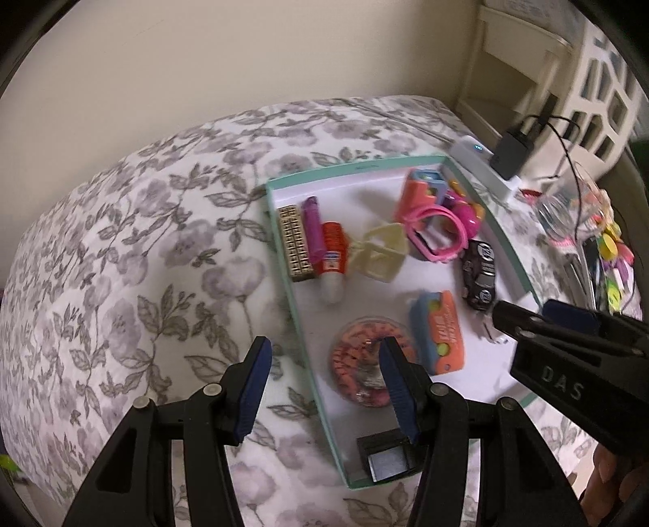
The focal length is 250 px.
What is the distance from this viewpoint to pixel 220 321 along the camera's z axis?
0.22 metres

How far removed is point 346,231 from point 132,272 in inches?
10.30

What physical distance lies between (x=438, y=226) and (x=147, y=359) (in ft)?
1.12

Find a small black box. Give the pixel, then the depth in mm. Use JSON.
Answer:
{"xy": [387, 454], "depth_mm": 127}

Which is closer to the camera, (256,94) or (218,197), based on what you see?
(218,197)

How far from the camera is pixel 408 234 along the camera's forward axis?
212 millimetres

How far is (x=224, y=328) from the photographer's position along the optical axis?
0.21 m

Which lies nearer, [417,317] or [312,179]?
[417,317]

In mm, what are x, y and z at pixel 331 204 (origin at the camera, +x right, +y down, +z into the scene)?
(8, -82, 266)

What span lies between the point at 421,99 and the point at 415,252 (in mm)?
401

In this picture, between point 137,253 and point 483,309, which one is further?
point 137,253

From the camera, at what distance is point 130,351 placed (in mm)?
200

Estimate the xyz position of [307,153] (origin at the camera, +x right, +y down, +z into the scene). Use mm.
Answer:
(-22, -170, 309)

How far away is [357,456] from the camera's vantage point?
6.37 inches

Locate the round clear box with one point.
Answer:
[365, 365]

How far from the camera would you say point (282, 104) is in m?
0.38

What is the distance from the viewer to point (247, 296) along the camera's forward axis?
22.6 cm

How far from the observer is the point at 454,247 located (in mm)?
218

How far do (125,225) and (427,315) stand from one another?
0.40 m
